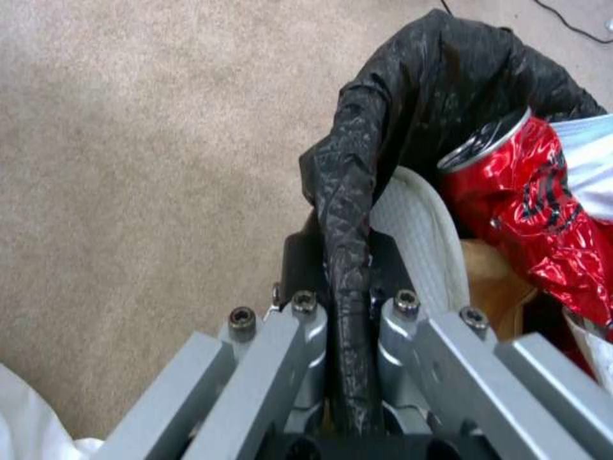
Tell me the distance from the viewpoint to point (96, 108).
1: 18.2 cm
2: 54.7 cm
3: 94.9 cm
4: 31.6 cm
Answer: 2
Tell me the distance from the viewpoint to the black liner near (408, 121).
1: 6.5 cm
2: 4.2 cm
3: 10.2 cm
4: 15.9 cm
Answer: 4
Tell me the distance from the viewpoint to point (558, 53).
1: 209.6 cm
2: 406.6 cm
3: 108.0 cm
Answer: 3
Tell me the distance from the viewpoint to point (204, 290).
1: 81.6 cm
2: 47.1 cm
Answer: 2
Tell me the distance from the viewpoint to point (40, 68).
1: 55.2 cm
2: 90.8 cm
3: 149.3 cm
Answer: 1
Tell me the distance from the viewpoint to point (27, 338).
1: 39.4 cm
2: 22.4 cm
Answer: 1
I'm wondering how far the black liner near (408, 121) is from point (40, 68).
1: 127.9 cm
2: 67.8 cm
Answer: 2
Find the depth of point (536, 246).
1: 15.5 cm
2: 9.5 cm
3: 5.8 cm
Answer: 1
